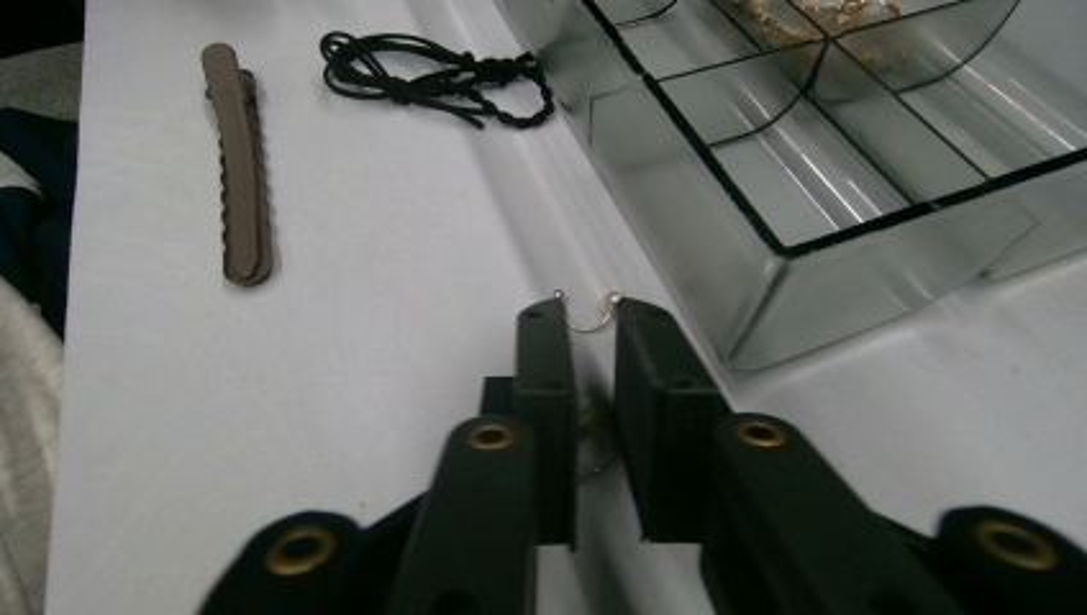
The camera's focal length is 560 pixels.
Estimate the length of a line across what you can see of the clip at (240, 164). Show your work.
Actual span ~ 1.0 cm
Endpoints: (221, 166), (262, 162)
Apparent span = sqrt((262 - 221)**2 + (166 - 162)**2) = 41 px
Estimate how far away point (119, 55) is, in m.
0.177
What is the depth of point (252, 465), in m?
0.106
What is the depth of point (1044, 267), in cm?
12.6
